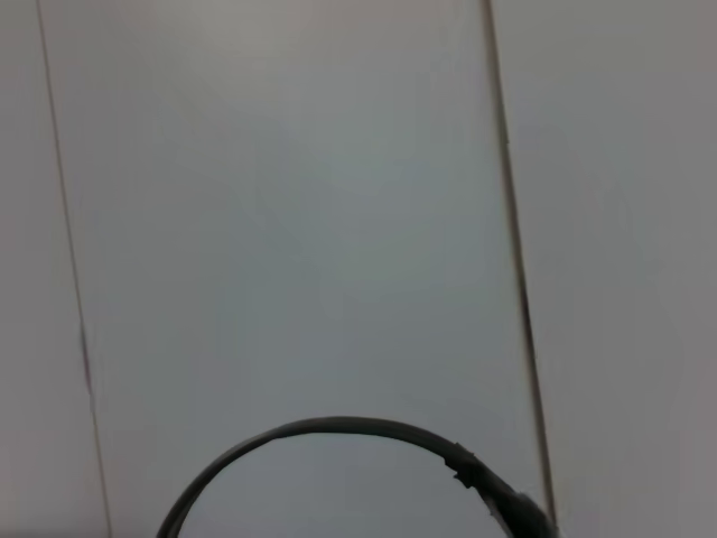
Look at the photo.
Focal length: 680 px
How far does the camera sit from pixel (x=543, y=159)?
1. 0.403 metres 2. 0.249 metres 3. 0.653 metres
1
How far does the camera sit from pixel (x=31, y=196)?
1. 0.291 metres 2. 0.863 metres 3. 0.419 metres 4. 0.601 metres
4
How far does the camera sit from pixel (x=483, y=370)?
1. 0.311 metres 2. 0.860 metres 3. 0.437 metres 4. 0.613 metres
3
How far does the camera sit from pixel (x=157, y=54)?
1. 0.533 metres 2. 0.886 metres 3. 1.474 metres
1
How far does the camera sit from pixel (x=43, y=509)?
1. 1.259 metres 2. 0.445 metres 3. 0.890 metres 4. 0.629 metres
4
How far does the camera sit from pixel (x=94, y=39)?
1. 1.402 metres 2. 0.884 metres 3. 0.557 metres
3
